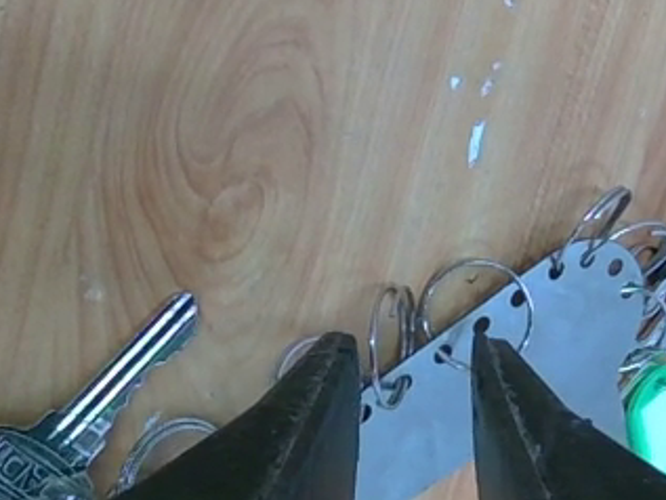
From this vantage point, how far off is the point at column 530, row 24?
a. 17.0 centimetres
b. 10.3 centimetres
Answer: a
Along the viewing direction, how far away is the point at column 330, row 429?
a. 11.3 centimetres
b. 23.1 centimetres
Answer: a
the depth at the point at column 284, row 267?
a. 16.3 centimetres
b. 24.2 centimetres
Answer: a
Could you check if the point at column 482, row 269 is closer to the camera than 43 centimetres?
a. No
b. Yes
Answer: b
